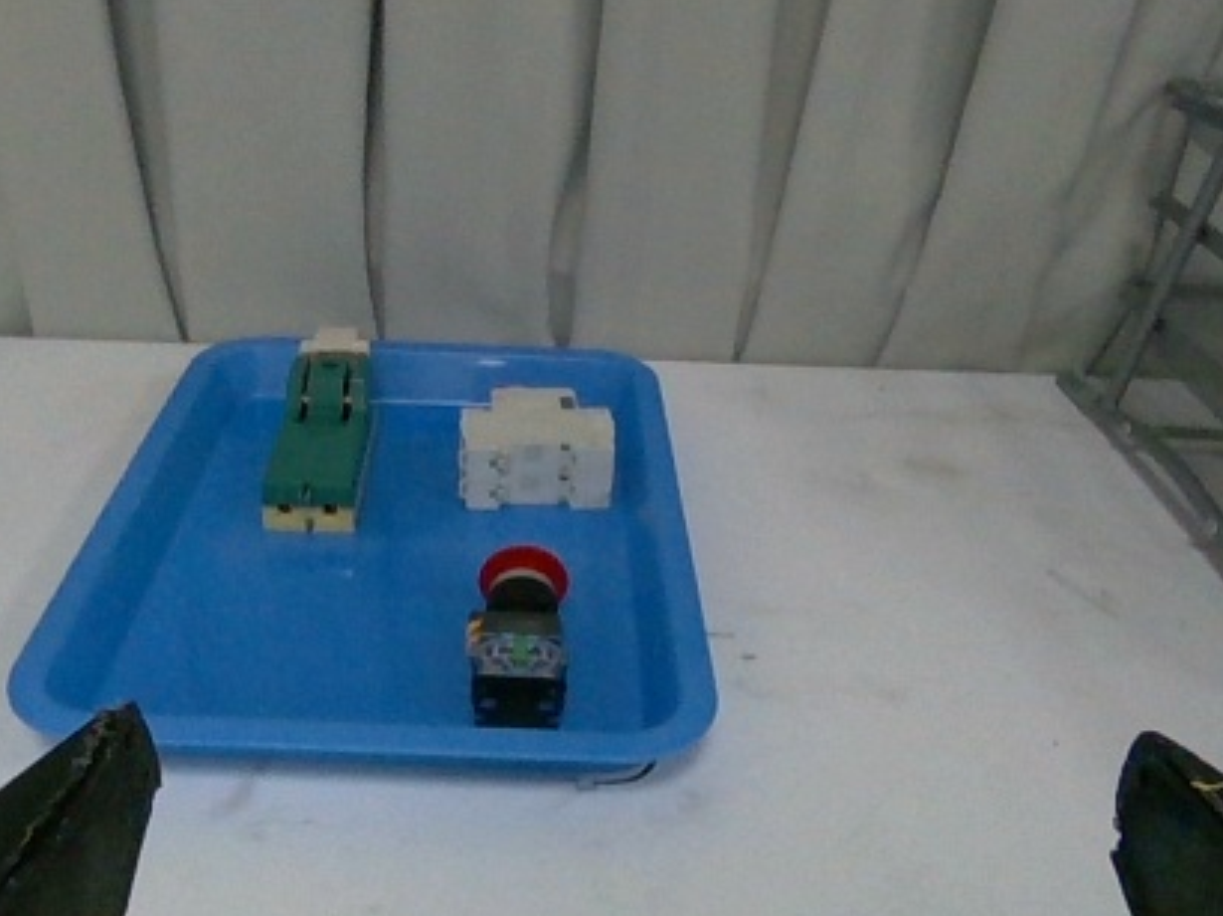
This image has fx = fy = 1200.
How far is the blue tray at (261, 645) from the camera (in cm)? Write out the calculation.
Actual size: about 26.0 cm
Edge pixels: (89, 539), (690, 569)
Apparent size = sqrt((690 - 89)^2 + (569 - 539)^2) = 602 px
Depth = focal length * actual size / apparent size = 1200 * 26.0 / 602 = 51.8 cm
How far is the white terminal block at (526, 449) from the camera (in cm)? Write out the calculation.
Actual size: about 7.4 cm
Edge pixels: (460, 449), (612, 449)
Apparent size = 612 - 460 = 152 px
Depth = focal length * actual size / apparent size = 1200 * 7.4 / 152 = 58.4 cm
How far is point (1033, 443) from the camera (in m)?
0.68
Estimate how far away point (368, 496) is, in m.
0.60
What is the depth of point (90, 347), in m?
0.74
